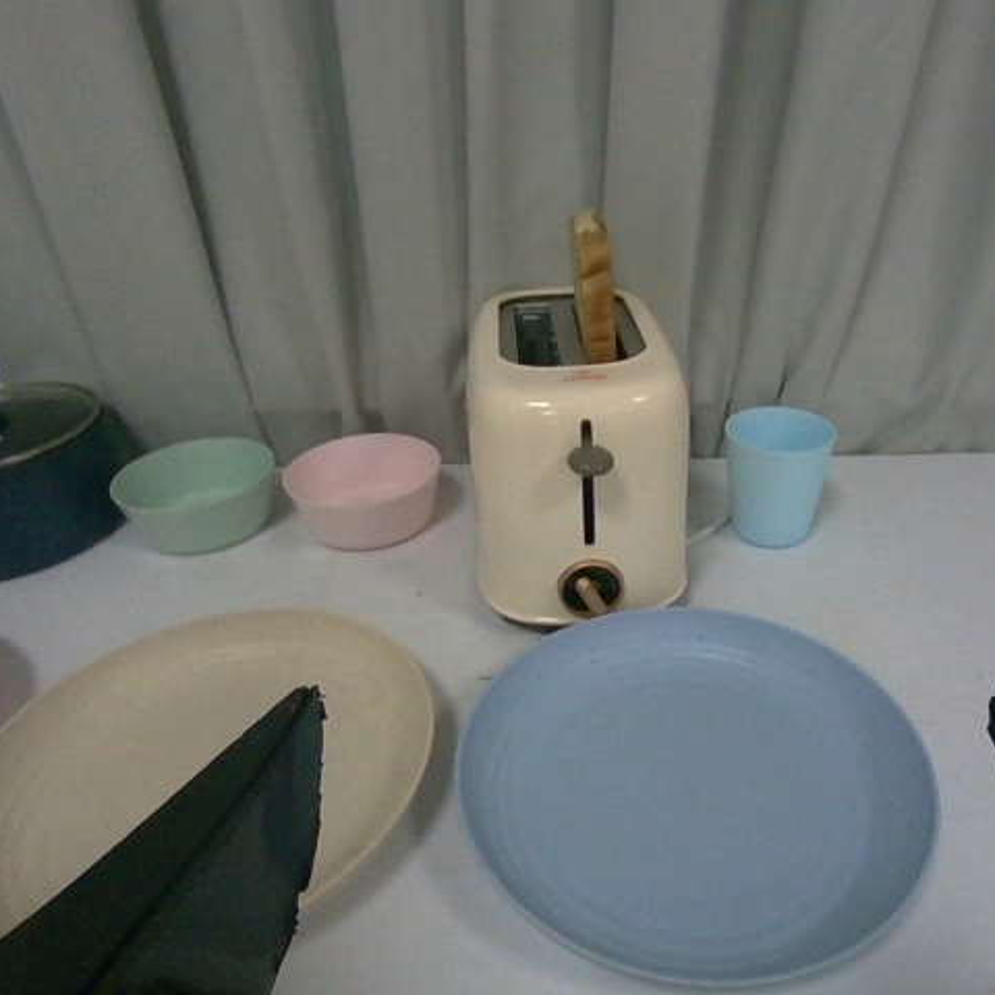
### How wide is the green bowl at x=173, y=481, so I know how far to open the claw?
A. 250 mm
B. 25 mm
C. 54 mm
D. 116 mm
D. 116 mm

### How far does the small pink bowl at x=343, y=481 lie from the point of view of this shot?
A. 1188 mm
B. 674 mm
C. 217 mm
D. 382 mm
B. 674 mm

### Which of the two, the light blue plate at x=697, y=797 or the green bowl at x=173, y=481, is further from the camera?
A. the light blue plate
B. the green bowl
B. the green bowl

